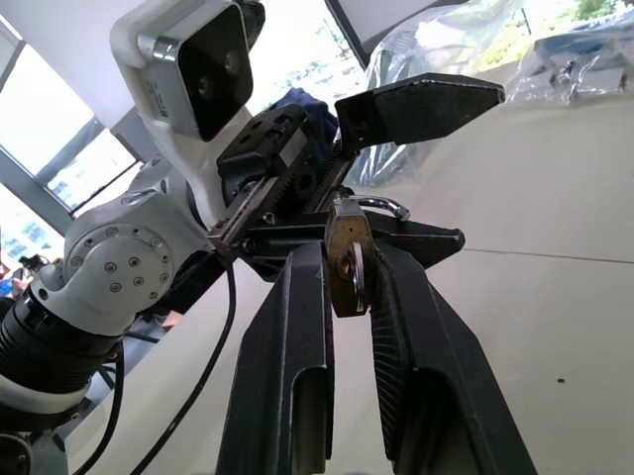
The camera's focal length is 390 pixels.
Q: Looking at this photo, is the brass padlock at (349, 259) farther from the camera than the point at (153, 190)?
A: Nope
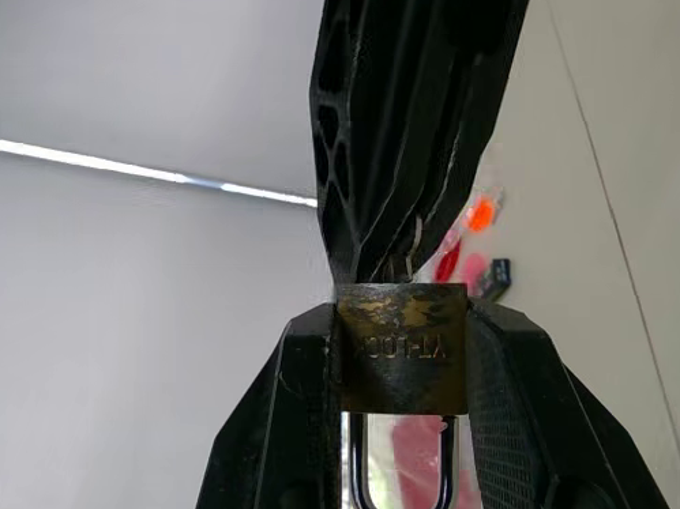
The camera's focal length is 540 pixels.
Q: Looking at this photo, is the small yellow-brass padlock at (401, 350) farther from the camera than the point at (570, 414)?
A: Yep
